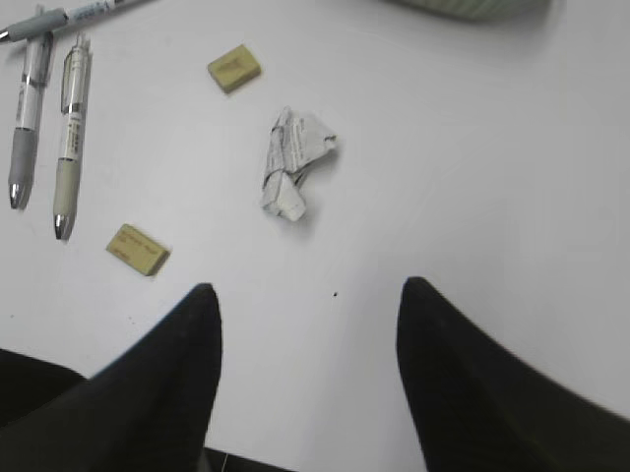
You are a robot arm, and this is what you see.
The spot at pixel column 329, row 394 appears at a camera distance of 31.7 cm.
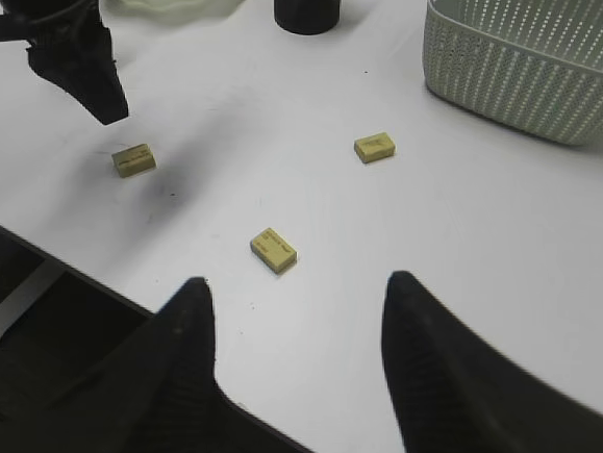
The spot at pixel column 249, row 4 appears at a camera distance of 61.6 cm.
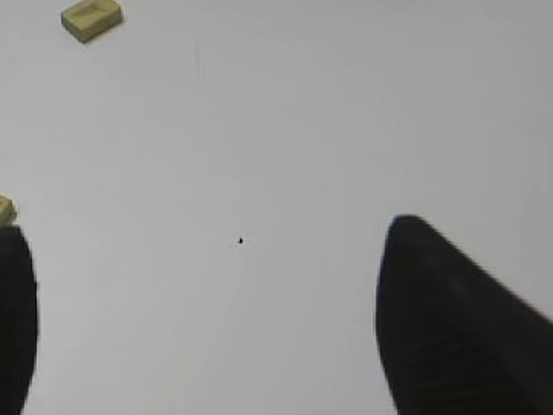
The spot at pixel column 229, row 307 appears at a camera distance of 35.9 cm.
